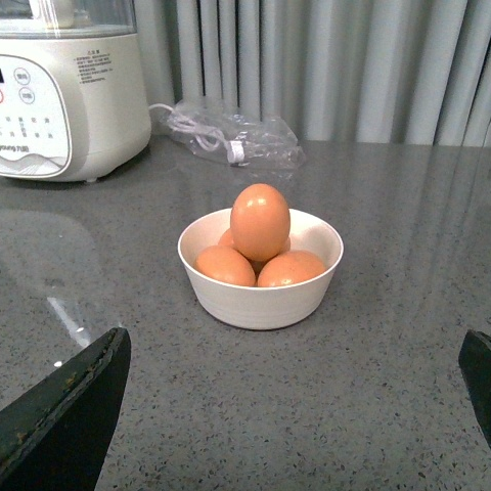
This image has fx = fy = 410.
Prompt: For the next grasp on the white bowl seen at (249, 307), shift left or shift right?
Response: left

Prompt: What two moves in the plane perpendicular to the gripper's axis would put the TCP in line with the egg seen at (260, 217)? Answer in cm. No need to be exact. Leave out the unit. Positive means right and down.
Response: -1, 5

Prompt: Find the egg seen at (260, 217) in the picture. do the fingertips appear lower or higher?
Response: lower

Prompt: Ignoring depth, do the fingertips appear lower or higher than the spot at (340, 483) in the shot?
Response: higher

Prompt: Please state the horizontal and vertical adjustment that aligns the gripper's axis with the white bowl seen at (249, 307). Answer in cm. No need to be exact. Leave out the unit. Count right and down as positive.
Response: -1, 9

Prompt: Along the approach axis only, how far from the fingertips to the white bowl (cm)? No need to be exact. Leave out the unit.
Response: 13

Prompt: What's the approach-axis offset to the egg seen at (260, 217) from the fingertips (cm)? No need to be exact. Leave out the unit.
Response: 18

